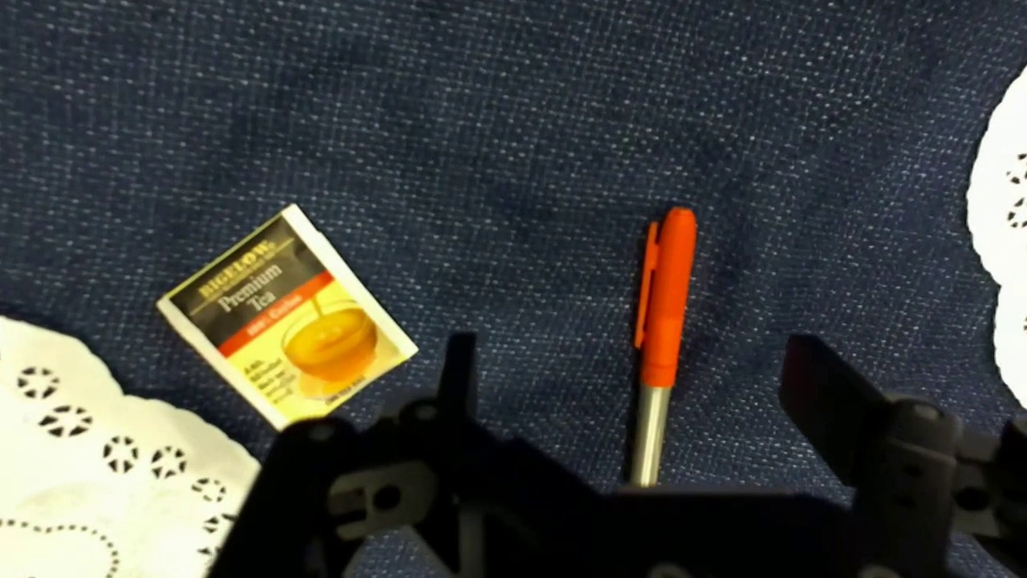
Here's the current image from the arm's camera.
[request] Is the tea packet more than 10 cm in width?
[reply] no
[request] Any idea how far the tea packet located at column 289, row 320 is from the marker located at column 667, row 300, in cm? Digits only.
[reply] 12.7
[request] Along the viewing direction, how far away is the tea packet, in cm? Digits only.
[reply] 19.3
